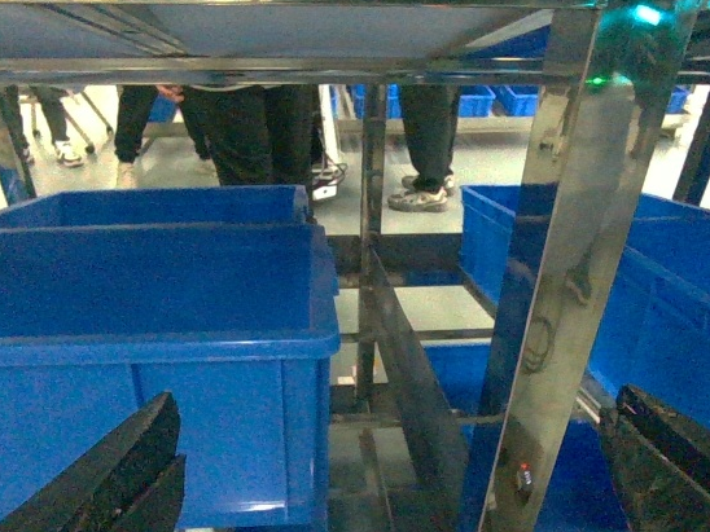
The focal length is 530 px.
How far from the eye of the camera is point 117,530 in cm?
8.0

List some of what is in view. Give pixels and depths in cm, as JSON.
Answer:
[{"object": "crate", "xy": [121, 347], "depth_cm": 32.6}]

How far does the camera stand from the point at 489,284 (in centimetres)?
94.9

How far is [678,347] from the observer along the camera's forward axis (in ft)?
1.50

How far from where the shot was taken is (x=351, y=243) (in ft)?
3.56

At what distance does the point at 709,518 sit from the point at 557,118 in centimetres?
17.4

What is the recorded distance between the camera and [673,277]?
46.6cm

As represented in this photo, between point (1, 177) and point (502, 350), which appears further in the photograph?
point (1, 177)

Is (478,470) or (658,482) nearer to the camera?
(658,482)

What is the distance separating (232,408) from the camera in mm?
362

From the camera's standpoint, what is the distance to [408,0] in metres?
0.18

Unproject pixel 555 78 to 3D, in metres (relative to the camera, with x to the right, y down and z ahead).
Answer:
(0.080, -0.075, 0.212)

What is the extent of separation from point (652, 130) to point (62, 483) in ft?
0.74

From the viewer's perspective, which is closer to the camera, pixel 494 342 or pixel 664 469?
pixel 664 469

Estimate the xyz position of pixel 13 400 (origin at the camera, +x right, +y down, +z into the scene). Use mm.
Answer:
(-228, 90, 344)

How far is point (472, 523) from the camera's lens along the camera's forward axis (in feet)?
1.12

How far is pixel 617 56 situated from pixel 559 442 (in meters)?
0.20
